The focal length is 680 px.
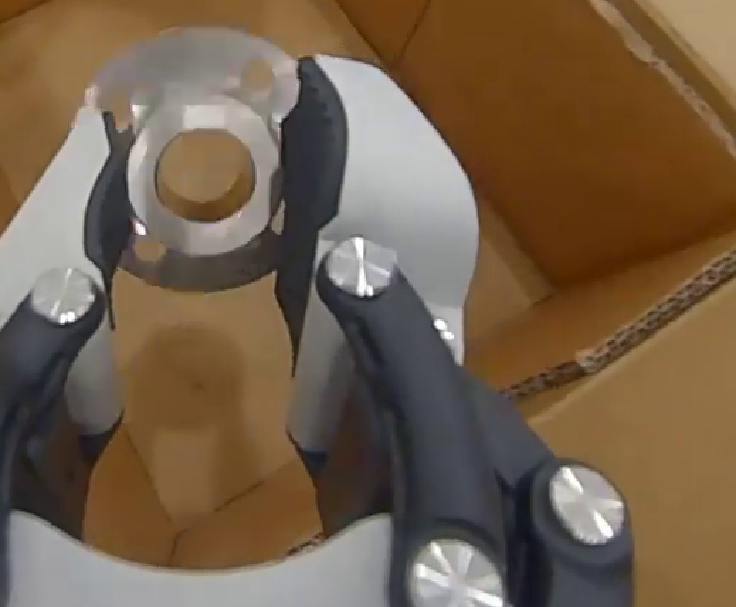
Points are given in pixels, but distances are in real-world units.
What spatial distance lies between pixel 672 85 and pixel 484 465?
197mm

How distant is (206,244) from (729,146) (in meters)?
0.184

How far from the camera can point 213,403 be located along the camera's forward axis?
1.096 ft

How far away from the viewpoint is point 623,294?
27.2 centimetres

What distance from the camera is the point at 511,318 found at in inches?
14.50

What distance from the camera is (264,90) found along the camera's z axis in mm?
121

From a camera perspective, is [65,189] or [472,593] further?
[65,189]

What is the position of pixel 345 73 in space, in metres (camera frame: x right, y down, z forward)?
(-0.004, -0.039, 0.115)

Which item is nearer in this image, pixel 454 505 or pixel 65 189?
pixel 454 505

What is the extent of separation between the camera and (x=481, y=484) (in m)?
0.076

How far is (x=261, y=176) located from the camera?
12.2cm

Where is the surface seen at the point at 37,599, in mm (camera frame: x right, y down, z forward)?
(-29, 26, 61)

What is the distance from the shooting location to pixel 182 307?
33.8cm

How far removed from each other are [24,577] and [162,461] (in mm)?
277

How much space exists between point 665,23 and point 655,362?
0.352 feet

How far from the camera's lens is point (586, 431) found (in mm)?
213

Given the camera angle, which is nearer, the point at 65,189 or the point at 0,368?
the point at 0,368

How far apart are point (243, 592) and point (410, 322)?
1.41 inches

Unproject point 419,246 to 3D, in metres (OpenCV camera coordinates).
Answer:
(0.007, -0.008, 0.101)

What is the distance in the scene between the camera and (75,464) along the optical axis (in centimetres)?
8.8
